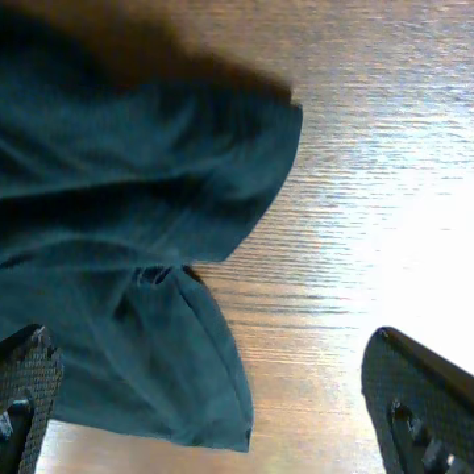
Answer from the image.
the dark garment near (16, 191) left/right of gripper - left
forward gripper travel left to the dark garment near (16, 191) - 7.2 cm
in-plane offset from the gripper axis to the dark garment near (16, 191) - left by 6.9 cm, up by 2.2 cm
